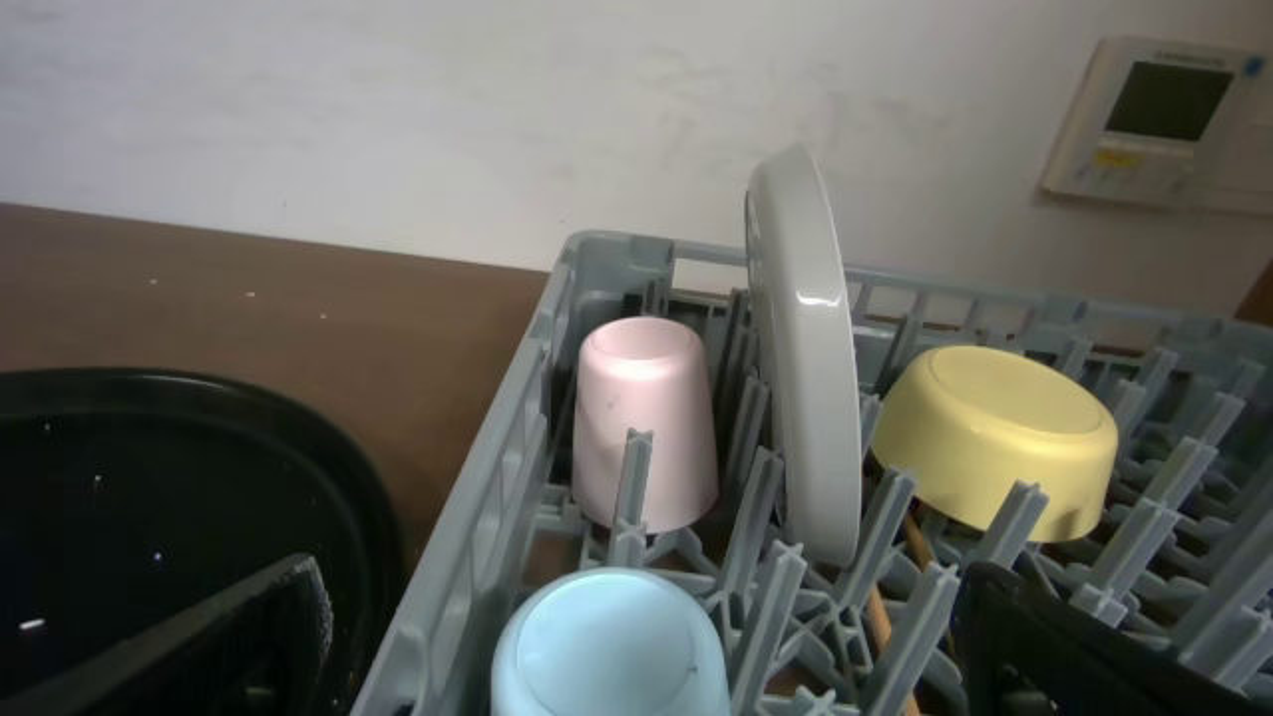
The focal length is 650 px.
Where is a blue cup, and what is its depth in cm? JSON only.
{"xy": [605, 647], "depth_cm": 15.8}
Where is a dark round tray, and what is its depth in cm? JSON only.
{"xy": [138, 496], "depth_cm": 31.4}
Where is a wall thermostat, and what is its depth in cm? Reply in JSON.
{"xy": [1160, 120], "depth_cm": 52.0}
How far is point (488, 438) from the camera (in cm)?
23.1
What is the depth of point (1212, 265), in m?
0.586
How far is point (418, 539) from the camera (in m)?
0.317
